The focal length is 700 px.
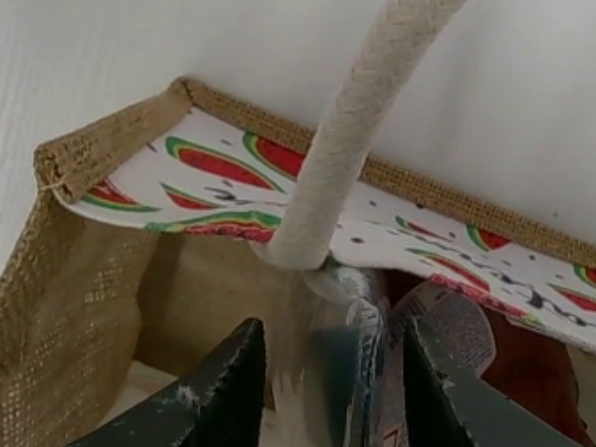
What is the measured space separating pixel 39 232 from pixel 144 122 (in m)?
0.06

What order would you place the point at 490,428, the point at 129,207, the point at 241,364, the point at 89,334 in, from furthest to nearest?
1. the point at 89,334
2. the point at 129,207
3. the point at 241,364
4. the point at 490,428

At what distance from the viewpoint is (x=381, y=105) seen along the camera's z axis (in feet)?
0.34

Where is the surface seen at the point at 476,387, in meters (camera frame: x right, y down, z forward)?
(0.026, 0.024, 0.100)

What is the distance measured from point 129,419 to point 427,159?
217mm

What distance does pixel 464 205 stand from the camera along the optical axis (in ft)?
0.93

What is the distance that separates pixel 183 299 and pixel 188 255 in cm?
1.9

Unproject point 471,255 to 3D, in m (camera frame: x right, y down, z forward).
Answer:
(0.059, 0.011, 0.234)

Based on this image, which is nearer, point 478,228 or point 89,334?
point 89,334

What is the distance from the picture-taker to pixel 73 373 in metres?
0.22

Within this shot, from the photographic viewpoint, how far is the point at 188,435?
0.09 meters

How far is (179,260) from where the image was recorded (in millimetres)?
293

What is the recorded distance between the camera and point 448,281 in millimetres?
150

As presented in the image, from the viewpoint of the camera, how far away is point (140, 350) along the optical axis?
298mm

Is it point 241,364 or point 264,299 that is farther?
point 264,299

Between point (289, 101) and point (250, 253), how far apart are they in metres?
0.07

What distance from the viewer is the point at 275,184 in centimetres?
22.3

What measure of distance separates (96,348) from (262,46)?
133 mm

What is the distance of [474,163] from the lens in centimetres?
28.9

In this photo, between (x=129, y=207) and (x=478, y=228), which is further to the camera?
(x=478, y=228)

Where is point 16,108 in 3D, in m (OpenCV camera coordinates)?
(-0.113, -0.046, 0.287)

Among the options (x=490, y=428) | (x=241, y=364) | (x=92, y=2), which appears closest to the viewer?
(x=490, y=428)

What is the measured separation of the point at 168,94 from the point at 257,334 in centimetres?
14.5
